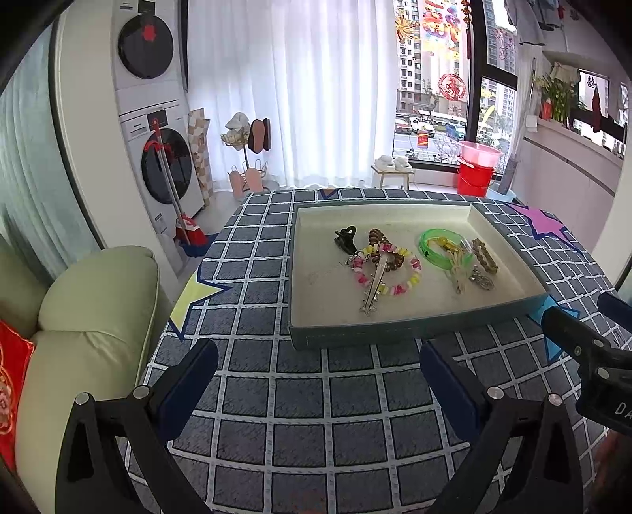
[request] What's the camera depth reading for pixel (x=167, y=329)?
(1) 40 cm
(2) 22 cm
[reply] (2) 22 cm
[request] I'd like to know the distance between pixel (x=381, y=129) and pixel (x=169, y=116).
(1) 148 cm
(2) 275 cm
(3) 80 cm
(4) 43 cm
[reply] (1) 148 cm
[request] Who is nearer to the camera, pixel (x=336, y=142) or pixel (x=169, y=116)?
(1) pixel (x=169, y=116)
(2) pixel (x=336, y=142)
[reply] (1) pixel (x=169, y=116)
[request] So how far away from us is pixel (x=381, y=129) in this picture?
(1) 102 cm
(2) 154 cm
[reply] (2) 154 cm
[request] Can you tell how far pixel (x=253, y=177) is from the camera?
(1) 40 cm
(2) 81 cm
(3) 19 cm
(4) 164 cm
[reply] (4) 164 cm
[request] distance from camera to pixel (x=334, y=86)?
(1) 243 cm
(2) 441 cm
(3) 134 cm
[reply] (3) 134 cm
